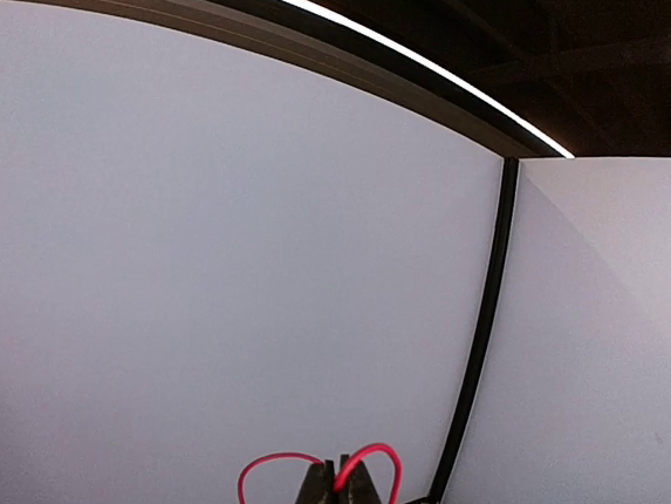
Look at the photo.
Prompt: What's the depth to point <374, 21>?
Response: 251.1 cm

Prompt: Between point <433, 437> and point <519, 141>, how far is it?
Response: 381.2 cm

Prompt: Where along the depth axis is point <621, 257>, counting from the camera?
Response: 69.2 cm

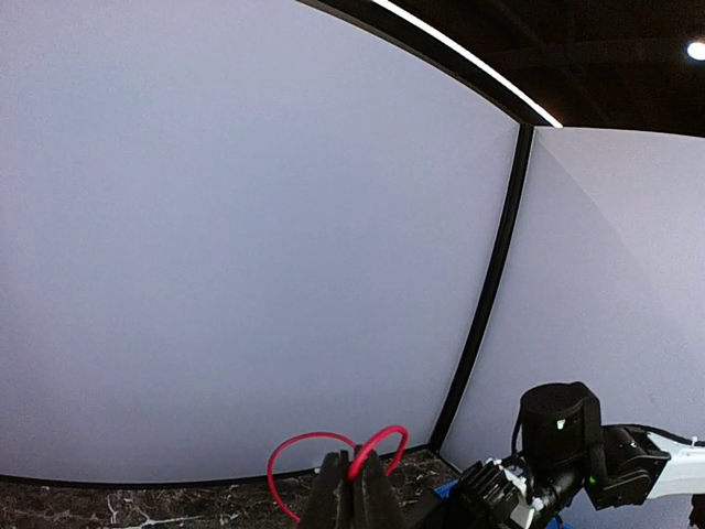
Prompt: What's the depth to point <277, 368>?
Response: 70.6 cm

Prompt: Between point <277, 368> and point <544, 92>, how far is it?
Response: 366.9 cm

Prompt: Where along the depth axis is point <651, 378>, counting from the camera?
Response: 57.1 cm

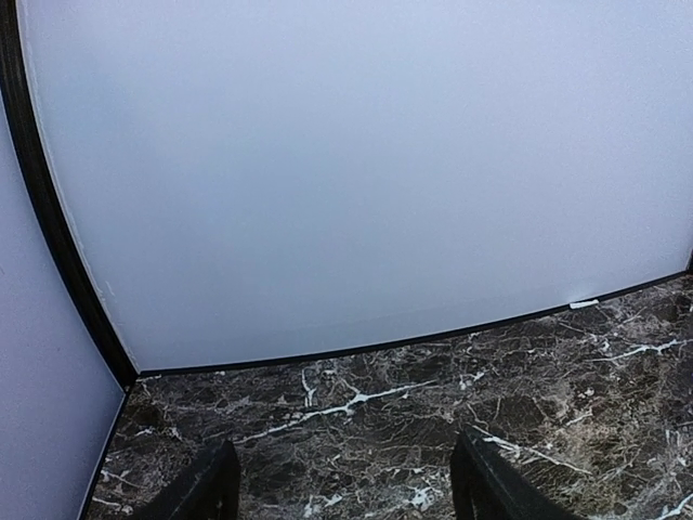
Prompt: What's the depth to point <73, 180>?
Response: 41.3 cm

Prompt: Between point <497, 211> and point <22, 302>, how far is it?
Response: 65.5 cm

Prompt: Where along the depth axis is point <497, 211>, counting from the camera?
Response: 48.9 cm

